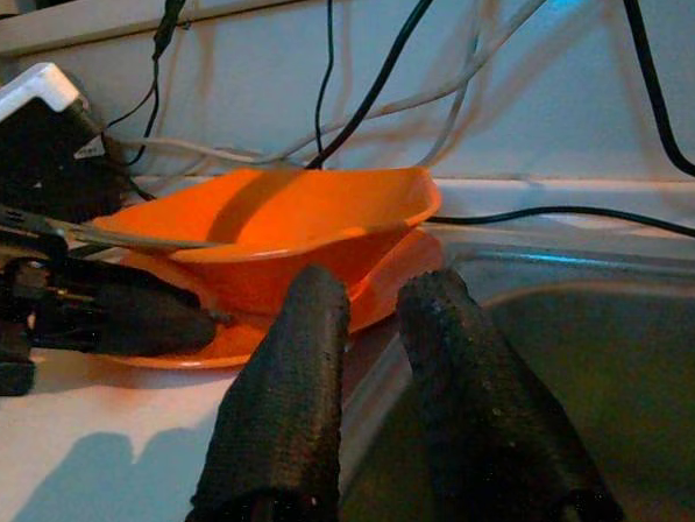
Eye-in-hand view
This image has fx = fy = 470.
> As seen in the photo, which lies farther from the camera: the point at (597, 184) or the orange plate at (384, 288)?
point at (597, 184)
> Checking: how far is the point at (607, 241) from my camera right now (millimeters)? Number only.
330
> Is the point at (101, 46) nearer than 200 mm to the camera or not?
No
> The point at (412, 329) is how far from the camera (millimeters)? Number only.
93
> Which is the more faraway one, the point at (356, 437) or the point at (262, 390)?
point at (356, 437)
